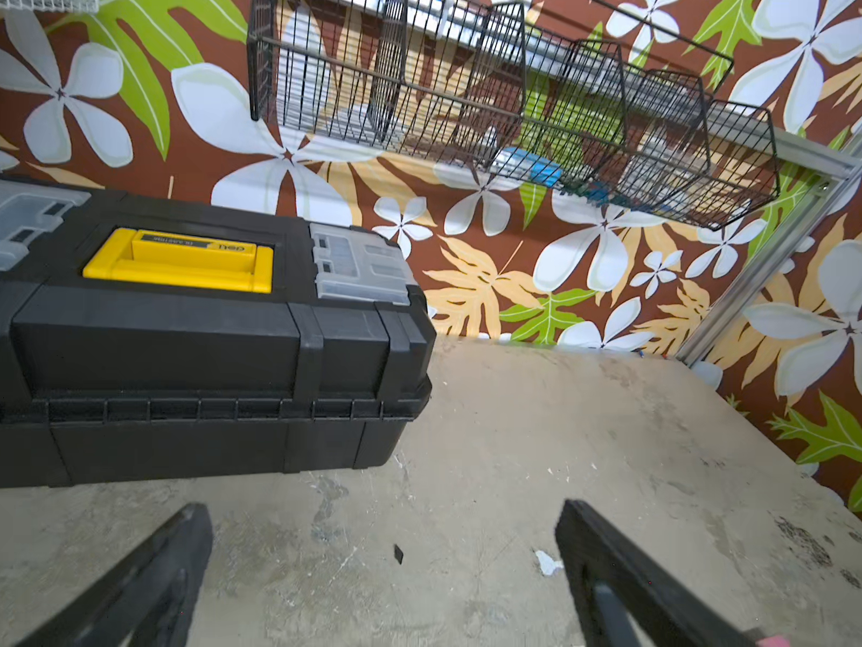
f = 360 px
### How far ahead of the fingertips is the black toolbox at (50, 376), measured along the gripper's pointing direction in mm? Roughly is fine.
130 mm

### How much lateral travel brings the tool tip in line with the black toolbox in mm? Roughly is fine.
left 219 mm

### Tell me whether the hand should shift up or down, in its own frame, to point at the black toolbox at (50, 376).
down

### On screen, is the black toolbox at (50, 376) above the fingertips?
yes

